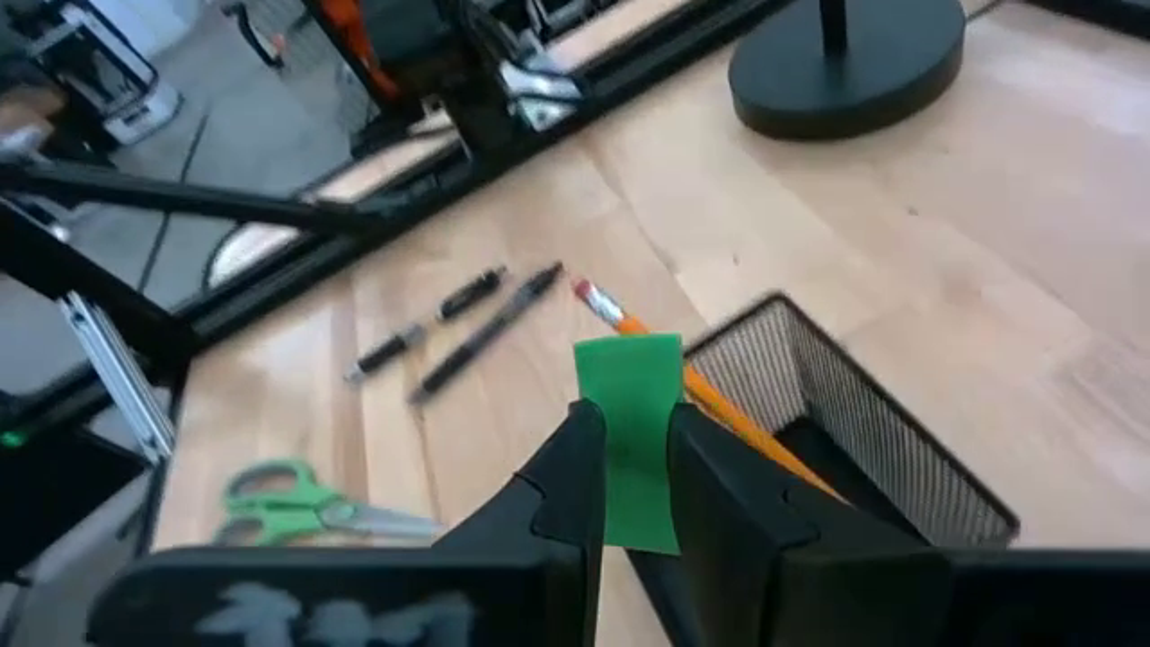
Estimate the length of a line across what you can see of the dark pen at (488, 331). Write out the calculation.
Actual size: about 14.1 cm
Edge pixels: (412, 403), (560, 264)
Size in pixels = sqrt((560 - 412)^2 + (403 - 264)^2) = 203 px
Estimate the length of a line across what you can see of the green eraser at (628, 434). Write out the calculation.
Actual size: about 4.2 cm
Edge pixels: (628, 336), (628, 547)
Size in pixels = 547 - 336 = 211 px
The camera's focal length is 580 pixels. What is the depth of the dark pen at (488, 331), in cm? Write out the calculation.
Distance = focal length * actual size / size in pixels = 580 * 14.1 / 203 = 40.3 cm
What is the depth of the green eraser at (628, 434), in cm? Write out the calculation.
Distance = focal length * actual size / size in pixels = 580 * 4.2 / 211 = 11.5 cm
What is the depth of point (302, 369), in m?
0.471
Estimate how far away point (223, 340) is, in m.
0.545
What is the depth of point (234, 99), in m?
3.967
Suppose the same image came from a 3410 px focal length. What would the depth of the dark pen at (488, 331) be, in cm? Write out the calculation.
Distance = focal length * actual size / size in pixels = 3410 * 14.1 / 203 = 236.9 cm
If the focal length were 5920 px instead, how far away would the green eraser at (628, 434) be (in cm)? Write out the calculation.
Distance = focal length * actual size / size in pixels = 5920 * 4.2 / 211 = 117.8 cm
